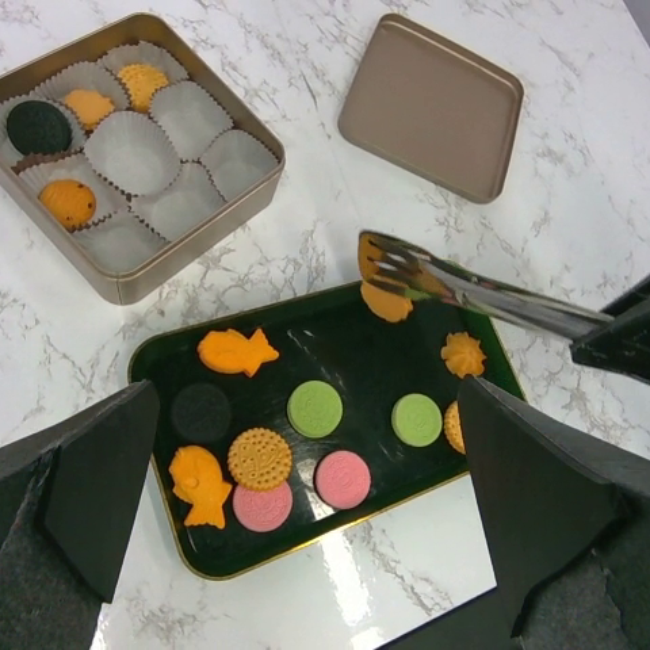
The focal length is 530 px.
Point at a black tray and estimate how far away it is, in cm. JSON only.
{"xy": [325, 335], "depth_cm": 45.5}
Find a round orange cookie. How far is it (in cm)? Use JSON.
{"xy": [259, 454], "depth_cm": 39.7}
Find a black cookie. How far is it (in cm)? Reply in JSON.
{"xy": [37, 125], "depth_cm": 42.0}
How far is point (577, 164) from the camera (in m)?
0.608
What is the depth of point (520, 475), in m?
0.104
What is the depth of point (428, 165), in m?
0.547
